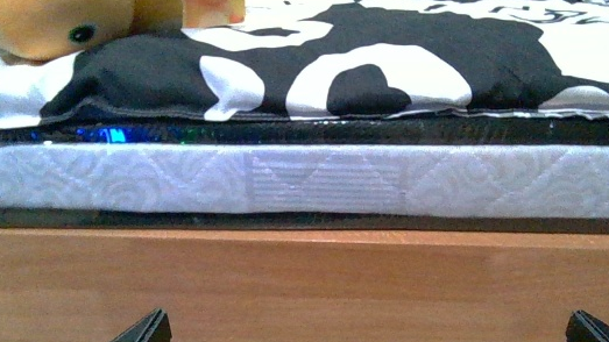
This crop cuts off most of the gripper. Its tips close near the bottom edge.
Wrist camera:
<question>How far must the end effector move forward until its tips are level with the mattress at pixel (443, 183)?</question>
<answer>Around 0.207 meters forward.</answer>
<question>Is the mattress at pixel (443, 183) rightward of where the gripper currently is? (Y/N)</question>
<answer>Y.</answer>
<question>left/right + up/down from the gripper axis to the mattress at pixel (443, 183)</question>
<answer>Move 0.068 meters right and 0.061 meters down.</answer>
